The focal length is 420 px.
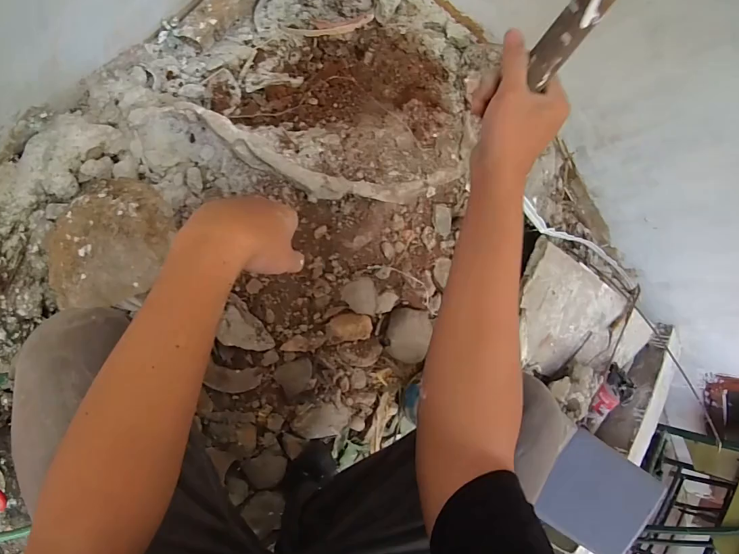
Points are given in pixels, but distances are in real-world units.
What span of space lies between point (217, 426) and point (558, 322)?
689 mm

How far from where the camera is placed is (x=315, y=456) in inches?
25.92

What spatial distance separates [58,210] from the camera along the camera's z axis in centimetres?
43.1

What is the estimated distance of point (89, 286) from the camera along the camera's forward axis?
0.419m

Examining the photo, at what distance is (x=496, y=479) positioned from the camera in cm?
28.5

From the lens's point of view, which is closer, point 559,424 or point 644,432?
point 559,424

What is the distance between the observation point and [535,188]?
69.6 centimetres

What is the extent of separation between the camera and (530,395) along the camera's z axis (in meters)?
0.372

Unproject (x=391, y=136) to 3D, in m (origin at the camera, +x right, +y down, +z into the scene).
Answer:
(0.040, -0.218, 0.625)

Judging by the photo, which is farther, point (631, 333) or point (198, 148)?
point (631, 333)

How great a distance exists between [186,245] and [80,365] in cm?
11.2

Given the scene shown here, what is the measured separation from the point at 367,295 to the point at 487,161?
38.8 centimetres

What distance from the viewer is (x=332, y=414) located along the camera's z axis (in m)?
0.665

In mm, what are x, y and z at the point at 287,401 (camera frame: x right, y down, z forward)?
(-127, 200, 635)

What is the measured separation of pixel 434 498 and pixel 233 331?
15.35 inches

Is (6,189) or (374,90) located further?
(374,90)

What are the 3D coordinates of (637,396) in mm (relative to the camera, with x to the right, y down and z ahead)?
(755, 308, 935)

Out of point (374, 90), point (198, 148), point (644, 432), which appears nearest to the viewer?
point (198, 148)

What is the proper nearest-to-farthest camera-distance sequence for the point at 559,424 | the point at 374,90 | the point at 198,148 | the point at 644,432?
the point at 559,424, the point at 198,148, the point at 374,90, the point at 644,432

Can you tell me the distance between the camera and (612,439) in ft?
2.953

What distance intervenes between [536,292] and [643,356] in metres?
0.564

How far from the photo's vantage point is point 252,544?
1.026ft

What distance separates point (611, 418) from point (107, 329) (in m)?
1.149
